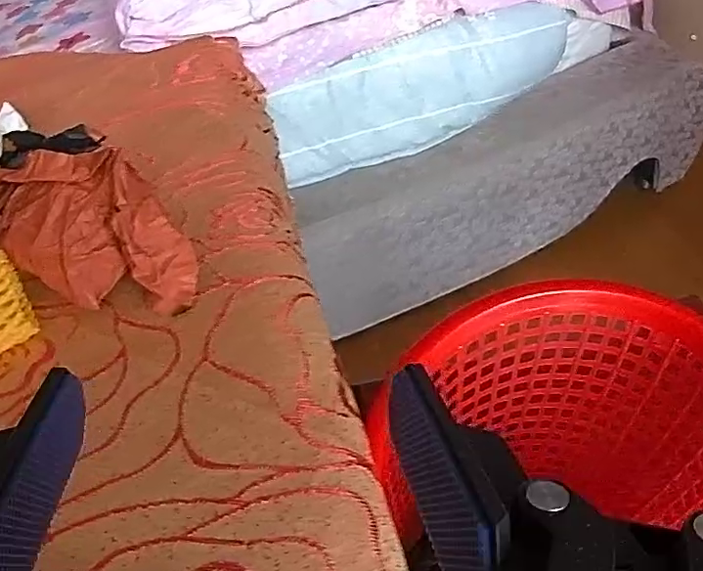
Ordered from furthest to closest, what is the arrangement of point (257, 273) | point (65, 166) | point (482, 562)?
point (257, 273), point (65, 166), point (482, 562)

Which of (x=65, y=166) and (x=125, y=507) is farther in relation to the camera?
(x=65, y=166)

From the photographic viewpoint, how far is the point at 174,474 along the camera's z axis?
0.19 meters

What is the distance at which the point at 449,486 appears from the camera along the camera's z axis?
0.297ft

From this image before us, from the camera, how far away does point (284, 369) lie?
8.42 inches

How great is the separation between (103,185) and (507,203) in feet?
2.54

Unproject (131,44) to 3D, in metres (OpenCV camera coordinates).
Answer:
(-0.258, -0.289, 0.646)

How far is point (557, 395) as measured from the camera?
1.110 ft

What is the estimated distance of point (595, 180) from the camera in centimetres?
97.8

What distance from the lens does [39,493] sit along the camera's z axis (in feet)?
0.28

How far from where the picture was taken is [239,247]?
0.845 feet

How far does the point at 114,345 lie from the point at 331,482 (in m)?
0.10

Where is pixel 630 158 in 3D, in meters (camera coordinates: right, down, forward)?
(0.510, -0.211, 0.987)

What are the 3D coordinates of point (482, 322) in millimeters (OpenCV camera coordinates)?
(64, 18, 288)

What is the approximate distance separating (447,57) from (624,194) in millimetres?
568

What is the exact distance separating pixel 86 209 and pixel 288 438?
0.12 metres

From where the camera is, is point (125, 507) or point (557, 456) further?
point (557, 456)

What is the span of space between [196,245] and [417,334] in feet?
2.42

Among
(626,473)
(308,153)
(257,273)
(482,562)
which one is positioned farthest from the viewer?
(308,153)

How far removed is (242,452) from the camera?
19.1 centimetres

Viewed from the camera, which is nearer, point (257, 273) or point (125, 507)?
point (125, 507)

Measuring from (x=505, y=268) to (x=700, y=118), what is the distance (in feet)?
1.70

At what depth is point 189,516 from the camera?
0.18m
